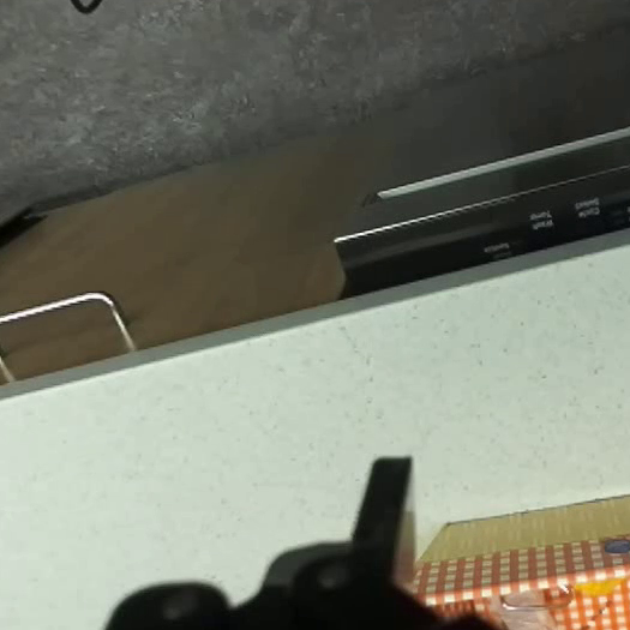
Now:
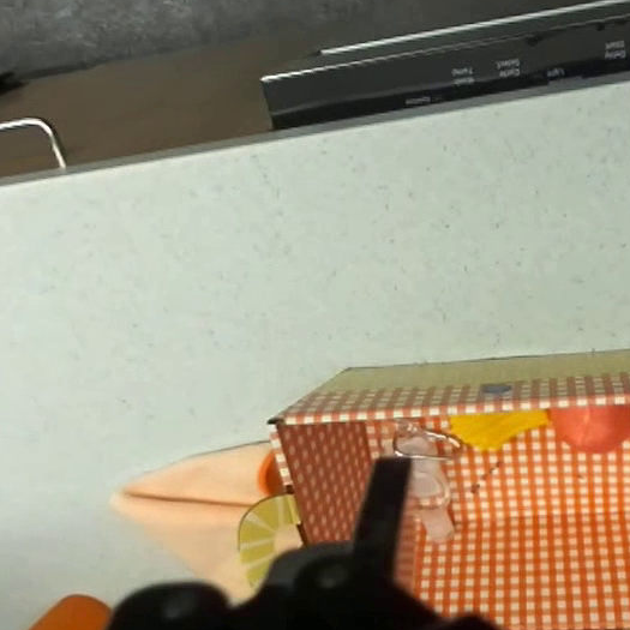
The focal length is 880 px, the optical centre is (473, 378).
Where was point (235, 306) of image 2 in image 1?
[327, 473]
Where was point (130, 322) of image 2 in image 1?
[218, 498]
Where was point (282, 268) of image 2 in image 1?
[375, 432]
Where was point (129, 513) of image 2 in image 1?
out of view
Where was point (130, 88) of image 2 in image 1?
[161, 223]
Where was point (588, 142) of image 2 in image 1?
out of view
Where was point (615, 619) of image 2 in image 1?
out of view
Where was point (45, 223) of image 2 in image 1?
[127, 412]
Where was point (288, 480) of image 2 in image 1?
out of view
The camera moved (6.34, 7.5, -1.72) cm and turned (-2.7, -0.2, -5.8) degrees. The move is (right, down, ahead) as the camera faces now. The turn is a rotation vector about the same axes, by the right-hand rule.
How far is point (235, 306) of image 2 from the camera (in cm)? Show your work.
Same point in image 1: (327, 473)
Lens distortion: small
Without the rotation = (327, 473) rotated by (2.7, 0.2, 5.8) degrees = (324, 416)
Shift in y = 416 - 306 = 110 px
Pixels from centre = 416 - 378 = 38 px
Depth = (focal length × move down - pixels from centre × move ahead) / shift = (880 × 7.5 - 38 × (-1.72)) / 110 = (6600 - (-65.36)) / 110 = 6665.36 / 110 = 60.6 cm
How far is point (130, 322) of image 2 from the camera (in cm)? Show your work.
Same point in image 1: (218, 498)
Lens distortion: small
Without the rotation = (218, 498) rotated by (2.7, 0.2, 5.8) degrees = (214, 430)
Shift in y = 430 - 322 = 108 px
Pixels from centre = 430 - 378 = 52 px
Depth = (focal length × move down - pixels from centre × move ahead) / shift = (880 × 7.5 - 52 × (-1.72)) / 108 = (6600 - (-89.44)) / 108 = 6689.44 / 108 = 61.9 cm
